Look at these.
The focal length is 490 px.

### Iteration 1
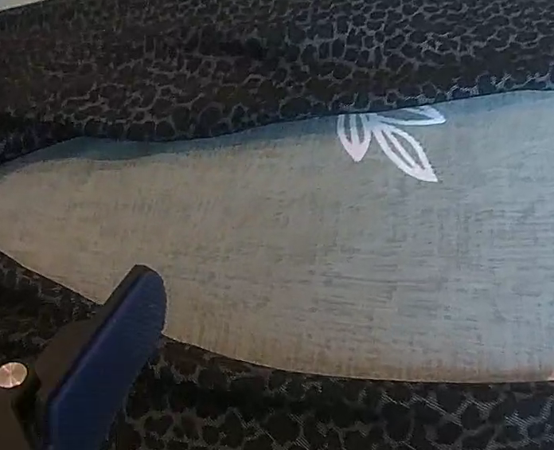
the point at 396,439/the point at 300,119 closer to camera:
The point at 396,439

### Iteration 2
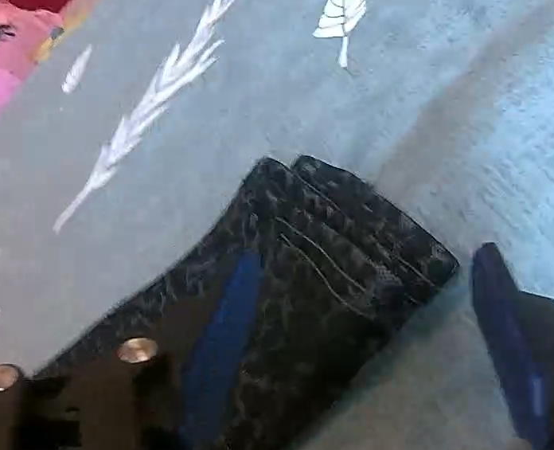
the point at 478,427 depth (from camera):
13 centimeters
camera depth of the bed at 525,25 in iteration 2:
20 centimeters
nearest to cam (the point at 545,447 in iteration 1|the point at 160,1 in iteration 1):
The point at 545,447 in iteration 1

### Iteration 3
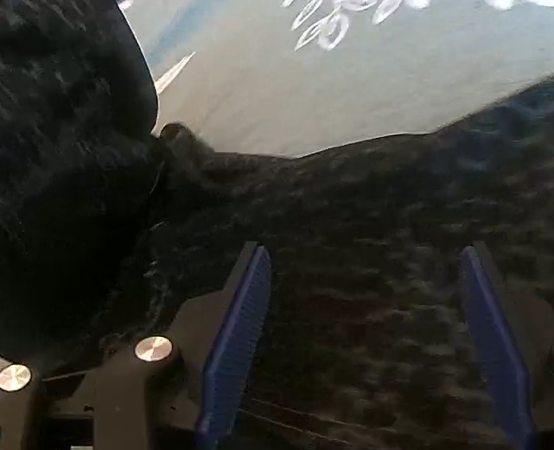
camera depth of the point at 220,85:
46 centimeters
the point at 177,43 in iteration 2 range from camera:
46 centimeters
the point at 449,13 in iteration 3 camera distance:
29 centimeters
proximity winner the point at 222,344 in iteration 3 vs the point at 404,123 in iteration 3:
The point at 222,344 in iteration 3
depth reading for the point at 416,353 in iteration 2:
15 centimeters
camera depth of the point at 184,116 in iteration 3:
48 centimeters
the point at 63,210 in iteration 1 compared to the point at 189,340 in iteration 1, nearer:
The point at 189,340 in iteration 1
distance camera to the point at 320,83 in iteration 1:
26 centimeters
